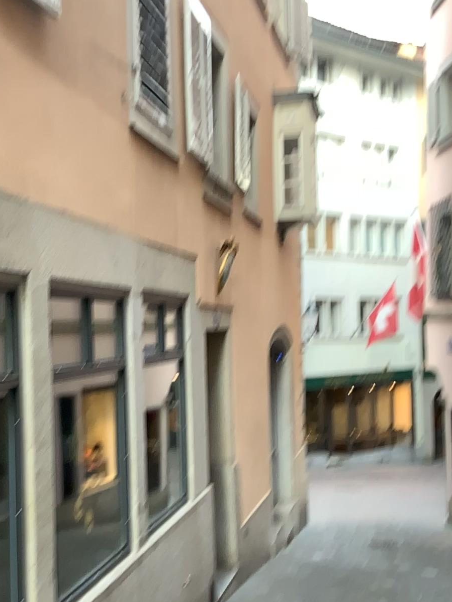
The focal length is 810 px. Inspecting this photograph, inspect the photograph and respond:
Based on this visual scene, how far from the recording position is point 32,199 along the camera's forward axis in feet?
12.3

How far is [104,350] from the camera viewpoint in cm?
462

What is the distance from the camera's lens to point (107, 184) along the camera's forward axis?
4.64m

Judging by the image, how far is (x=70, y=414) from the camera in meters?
4.28

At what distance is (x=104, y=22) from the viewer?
15.6 feet

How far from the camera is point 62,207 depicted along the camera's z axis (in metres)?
4.05
